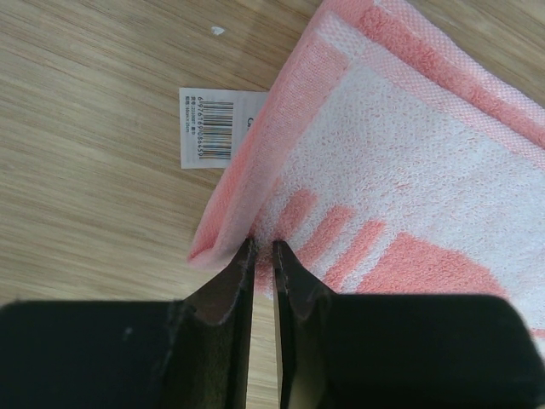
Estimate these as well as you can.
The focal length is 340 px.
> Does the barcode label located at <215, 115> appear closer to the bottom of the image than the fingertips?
nope
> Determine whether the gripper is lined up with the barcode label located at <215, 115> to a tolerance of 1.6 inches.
nope
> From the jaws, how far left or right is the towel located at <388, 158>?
right: 1.9 inches
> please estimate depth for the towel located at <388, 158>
5.2 inches
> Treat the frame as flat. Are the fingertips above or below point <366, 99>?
below
